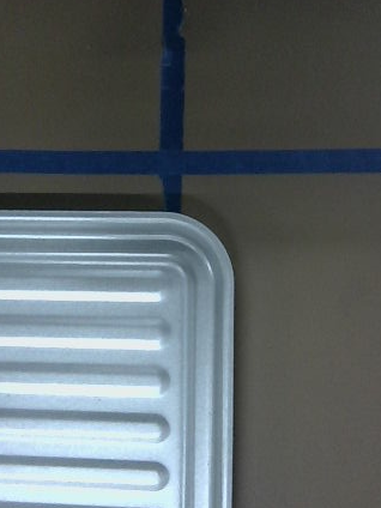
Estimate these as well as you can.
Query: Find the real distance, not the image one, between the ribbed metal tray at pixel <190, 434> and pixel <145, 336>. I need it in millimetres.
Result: 46 millimetres
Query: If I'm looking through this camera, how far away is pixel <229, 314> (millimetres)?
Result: 224 millimetres
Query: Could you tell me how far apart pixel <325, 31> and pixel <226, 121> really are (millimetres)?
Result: 54 millimetres
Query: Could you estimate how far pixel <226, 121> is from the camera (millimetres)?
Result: 237 millimetres
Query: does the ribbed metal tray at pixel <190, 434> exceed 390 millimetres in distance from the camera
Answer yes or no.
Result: no
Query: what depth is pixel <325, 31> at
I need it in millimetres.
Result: 236 millimetres
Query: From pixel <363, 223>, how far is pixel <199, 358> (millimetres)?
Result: 88 millimetres
